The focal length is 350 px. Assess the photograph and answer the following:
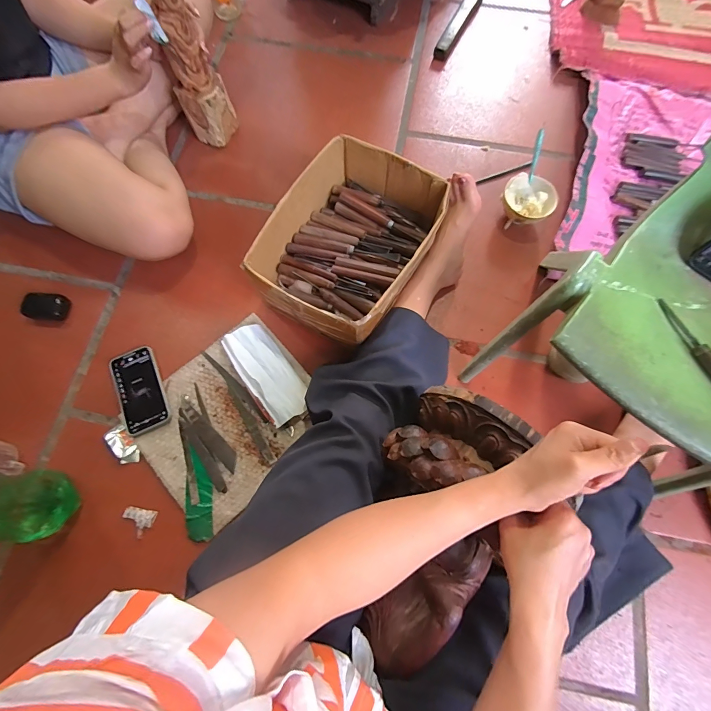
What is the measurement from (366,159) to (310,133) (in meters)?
0.27

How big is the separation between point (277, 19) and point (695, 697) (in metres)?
1.61

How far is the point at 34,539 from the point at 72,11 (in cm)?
94.8

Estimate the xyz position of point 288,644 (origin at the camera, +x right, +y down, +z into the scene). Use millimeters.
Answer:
(-49, 211, 256)

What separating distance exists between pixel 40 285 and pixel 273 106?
0.64m

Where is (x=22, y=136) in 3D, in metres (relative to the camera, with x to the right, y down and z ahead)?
(-0.584, -0.385, 0.616)

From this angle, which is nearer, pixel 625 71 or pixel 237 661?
pixel 237 661

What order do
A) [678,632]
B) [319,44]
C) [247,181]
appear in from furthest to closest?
[319,44], [247,181], [678,632]

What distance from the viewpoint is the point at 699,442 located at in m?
0.38

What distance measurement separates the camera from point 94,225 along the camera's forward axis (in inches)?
25.80

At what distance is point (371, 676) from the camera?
0.37m

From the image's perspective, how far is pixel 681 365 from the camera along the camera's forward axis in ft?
1.34

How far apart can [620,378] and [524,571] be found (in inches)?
9.29

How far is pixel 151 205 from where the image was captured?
0.60 m

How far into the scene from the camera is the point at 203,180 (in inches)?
31.48

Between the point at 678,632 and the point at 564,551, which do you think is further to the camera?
the point at 678,632

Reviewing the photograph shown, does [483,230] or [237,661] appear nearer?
[237,661]

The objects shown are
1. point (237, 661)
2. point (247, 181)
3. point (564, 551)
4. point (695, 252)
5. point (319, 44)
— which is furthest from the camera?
point (319, 44)

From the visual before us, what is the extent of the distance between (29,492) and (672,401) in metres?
0.87

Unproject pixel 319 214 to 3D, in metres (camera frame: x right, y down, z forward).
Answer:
(-0.069, -0.273, 0.680)

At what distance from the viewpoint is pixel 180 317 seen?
700 millimetres

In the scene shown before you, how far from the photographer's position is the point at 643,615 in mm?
549

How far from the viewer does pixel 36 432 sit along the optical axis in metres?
0.62
